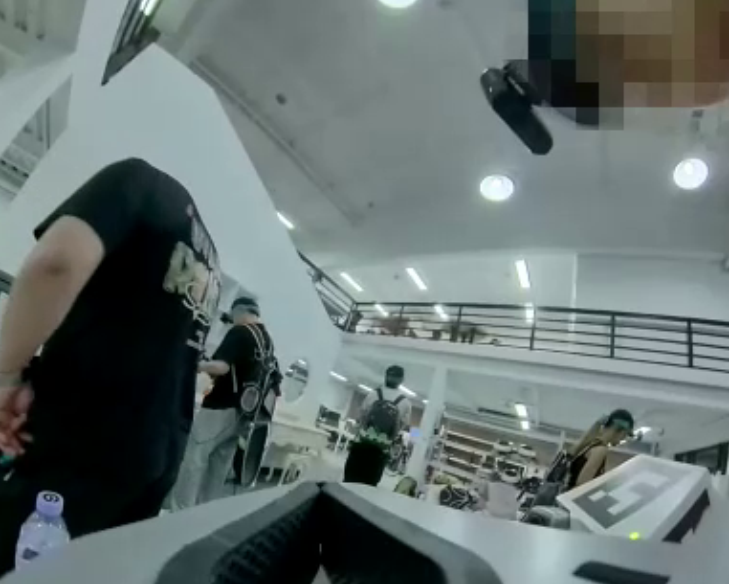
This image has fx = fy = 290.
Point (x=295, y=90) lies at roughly 4.71 meters from the camera.
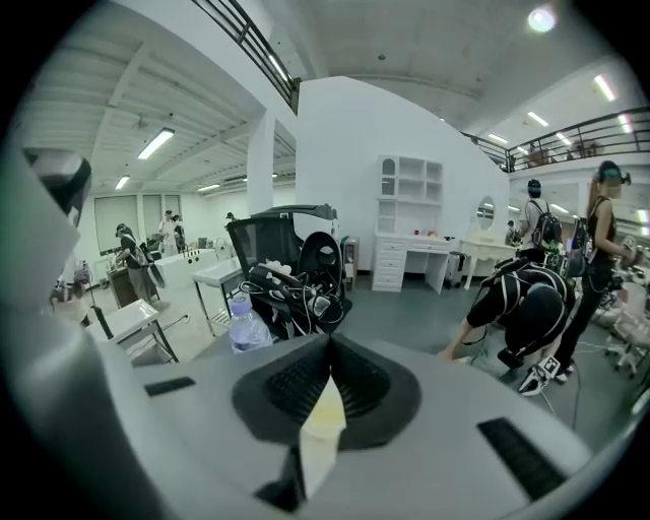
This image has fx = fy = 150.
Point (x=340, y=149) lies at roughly 2.07 meters from the camera.
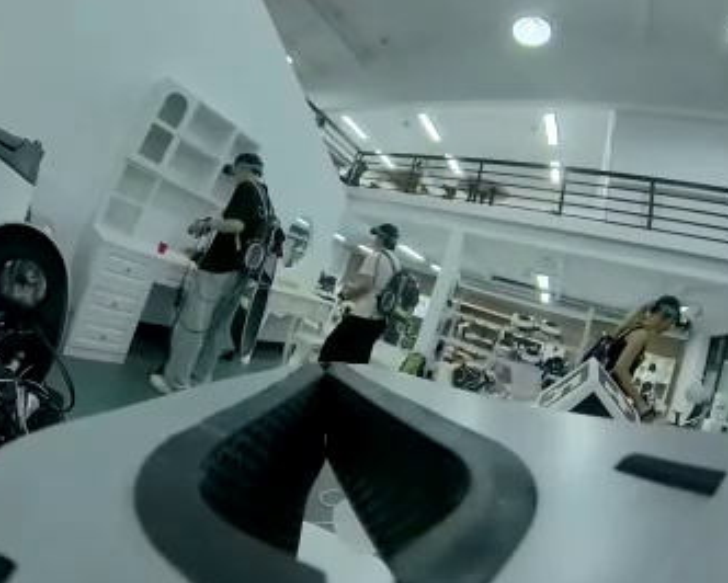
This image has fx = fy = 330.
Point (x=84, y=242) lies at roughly 1.70 meters from the camera.
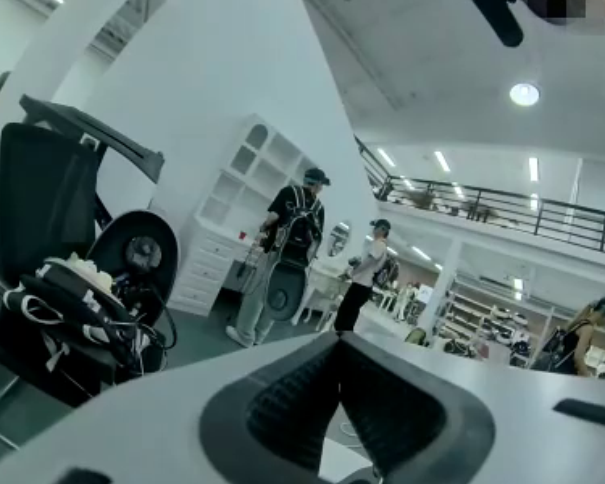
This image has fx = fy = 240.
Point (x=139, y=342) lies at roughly 0.59 meters from the camera.
